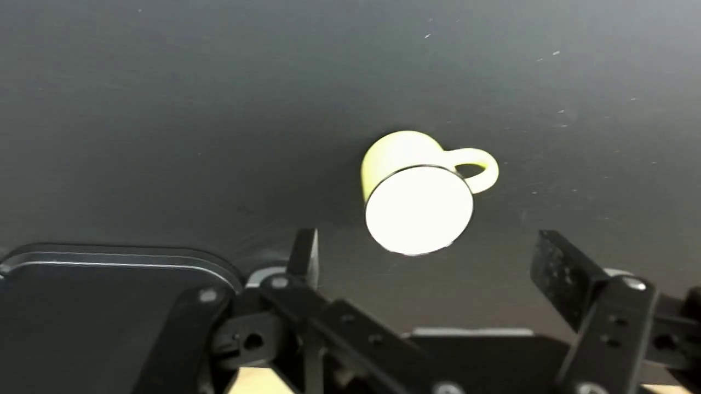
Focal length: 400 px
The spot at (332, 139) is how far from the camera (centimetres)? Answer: about 39.7 cm
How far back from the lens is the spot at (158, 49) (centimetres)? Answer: about 34.2 cm
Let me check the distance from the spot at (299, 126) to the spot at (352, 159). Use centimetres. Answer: about 6.4 cm
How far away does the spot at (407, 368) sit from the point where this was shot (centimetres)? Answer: about 7.4 cm
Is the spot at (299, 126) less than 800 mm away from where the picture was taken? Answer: yes
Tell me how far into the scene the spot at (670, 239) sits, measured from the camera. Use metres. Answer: about 0.501 m
